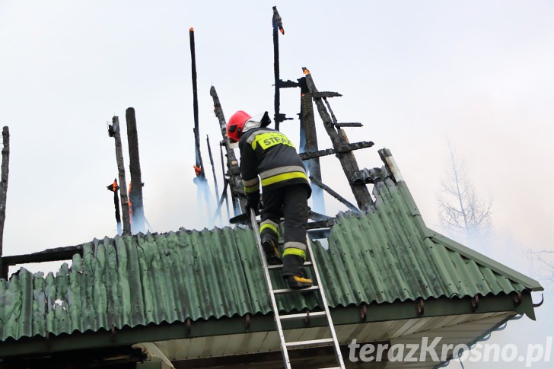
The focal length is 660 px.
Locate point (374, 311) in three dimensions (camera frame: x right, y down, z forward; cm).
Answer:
(94, 123, 635)

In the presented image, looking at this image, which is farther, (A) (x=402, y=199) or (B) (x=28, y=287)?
(A) (x=402, y=199)

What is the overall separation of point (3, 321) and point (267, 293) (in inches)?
94.5

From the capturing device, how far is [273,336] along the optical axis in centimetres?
645

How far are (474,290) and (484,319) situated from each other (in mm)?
540

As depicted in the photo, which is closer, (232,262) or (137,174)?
(232,262)

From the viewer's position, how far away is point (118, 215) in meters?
13.7

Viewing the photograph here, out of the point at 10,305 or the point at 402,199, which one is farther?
the point at 402,199

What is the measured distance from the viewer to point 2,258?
28.8 ft

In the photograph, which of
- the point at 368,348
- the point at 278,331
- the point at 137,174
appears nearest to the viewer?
the point at 278,331

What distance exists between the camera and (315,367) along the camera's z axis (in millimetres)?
6941

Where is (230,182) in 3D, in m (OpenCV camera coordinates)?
(-0.74, -0.02, 10.58)

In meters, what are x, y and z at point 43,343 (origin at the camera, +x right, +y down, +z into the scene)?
(-2.06, 1.41, 5.82)

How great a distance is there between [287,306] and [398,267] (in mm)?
1318

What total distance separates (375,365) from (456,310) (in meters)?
1.21

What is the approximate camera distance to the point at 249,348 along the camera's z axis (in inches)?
264

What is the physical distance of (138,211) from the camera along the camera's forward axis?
469 inches

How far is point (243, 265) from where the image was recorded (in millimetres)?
6695

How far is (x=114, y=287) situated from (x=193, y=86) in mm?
9517

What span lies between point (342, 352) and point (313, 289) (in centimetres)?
103

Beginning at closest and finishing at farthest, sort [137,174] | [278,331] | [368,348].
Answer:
[278,331], [368,348], [137,174]

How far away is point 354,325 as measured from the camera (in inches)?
254

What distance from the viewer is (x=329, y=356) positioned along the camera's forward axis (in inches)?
277
